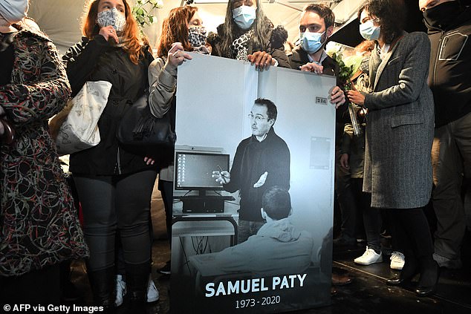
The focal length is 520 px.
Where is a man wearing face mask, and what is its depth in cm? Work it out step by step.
Location: (316, 45)
Edge pixels: (308, 4), (342, 111)
Apparent size = √((342 − 308)² + (111 − 4)²) = 112 px
True size ≈ 56.4 cm
Distance from the camera = focal length × true size ÷ apparent size = 520 × 56.4 ÷ 112 = 261.9 cm
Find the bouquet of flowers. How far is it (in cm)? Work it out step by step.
Location: (346, 73)
Edge pixels: (341, 44), (358, 135)
Apparent size = √((358 − 341)² + (135 − 44)²) = 93 px
True size ≈ 49.5 cm
Distance from the camera = focal length × true size ÷ apparent size = 520 × 49.5 ÷ 93 = 276.8 cm
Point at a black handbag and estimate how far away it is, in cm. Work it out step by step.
Location: (145, 128)
Edge pixels: (122, 119), (174, 140)
Apparent size = √((174 − 122)² + (140 − 119)²) = 56 px
True size ≈ 24.0 cm
Distance from the camera = focal length × true size ÷ apparent size = 520 × 24.0 ÷ 56 = 222.9 cm
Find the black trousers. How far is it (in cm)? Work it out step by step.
Location: (117, 215)
Edge pixels: (114, 265), (117, 176)
Apparent size = √((117 − 114)² + (265 − 176)²) = 89 px
True size ≈ 38.7 cm
Distance from the camera = focal length × true size ÷ apparent size = 520 × 38.7 ÷ 89 = 226.1 cm
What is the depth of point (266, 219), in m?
2.178
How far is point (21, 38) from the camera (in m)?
1.876
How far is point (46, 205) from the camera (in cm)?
183.7
